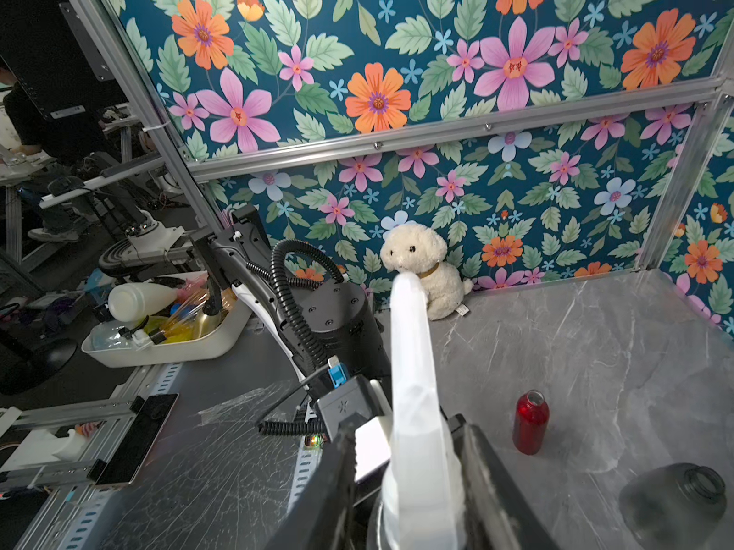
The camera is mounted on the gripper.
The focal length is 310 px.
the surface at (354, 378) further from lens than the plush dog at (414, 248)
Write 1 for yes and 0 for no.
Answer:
0
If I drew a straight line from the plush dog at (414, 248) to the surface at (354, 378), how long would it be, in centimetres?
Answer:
50.4 centimetres.
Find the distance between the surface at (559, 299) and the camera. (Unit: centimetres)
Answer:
69.9 centimetres.
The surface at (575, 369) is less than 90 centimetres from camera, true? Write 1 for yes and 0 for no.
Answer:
1
